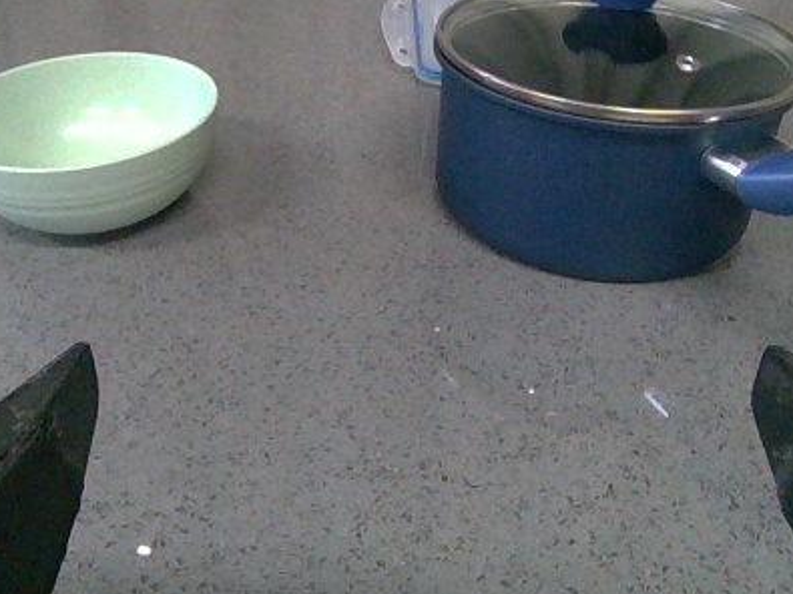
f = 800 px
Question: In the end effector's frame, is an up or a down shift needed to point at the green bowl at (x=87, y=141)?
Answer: down

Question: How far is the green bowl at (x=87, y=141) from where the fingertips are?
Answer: 0.387 m

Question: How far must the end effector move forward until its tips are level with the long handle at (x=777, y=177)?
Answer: 0.184 m

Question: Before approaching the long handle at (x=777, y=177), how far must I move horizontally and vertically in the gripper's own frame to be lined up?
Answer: 0.154 m right, 0.077 m down

